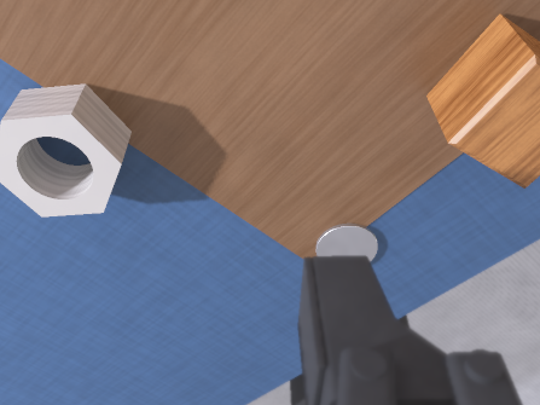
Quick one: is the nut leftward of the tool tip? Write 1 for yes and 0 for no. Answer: 1
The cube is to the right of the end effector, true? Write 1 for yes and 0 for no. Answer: 1
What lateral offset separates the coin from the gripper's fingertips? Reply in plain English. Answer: I need to move sideways to line up with the coin, and the move is 0.066 m to the right.
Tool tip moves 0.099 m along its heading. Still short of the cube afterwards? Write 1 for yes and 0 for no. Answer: 0
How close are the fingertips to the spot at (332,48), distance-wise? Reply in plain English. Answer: The straight-line distance between the gripper tips and the spot at (332,48) is 0.117 m.
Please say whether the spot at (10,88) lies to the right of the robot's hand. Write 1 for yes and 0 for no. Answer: 0
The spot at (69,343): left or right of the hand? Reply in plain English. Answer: Relative to the gripper, the spot at (69,343) is on the left.
